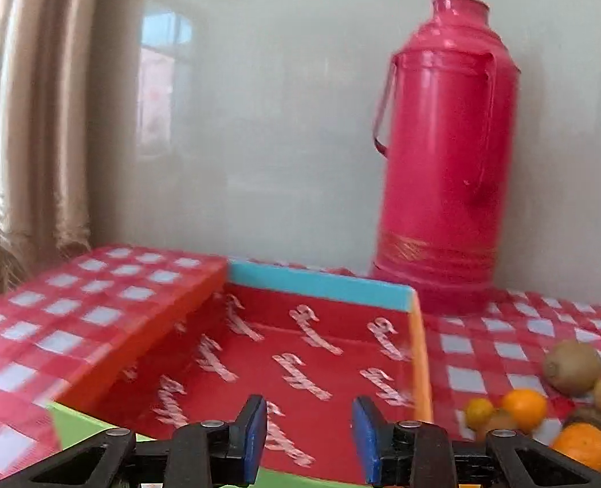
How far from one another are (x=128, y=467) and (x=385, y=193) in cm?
43.8

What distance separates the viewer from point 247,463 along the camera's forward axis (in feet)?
0.302

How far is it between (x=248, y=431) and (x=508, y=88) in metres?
0.381

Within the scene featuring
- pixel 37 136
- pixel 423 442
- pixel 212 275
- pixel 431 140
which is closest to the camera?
pixel 423 442

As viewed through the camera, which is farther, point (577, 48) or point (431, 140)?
point (577, 48)

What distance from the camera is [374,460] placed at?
93 mm

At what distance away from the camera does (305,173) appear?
603 millimetres

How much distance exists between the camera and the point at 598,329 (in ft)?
1.405

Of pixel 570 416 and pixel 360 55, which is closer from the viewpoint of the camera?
pixel 570 416

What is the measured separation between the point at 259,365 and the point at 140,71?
531mm

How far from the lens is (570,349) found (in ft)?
0.974

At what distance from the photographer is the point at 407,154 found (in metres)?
0.443

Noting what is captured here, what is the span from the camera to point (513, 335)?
40.3cm

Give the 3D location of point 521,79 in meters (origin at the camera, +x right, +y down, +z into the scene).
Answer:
(0.306, -0.243, 0.516)

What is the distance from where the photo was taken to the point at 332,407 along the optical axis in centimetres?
27.1

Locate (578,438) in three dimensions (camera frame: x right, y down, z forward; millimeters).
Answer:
(164, 108, 192)

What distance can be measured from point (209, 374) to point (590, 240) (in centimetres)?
56.2
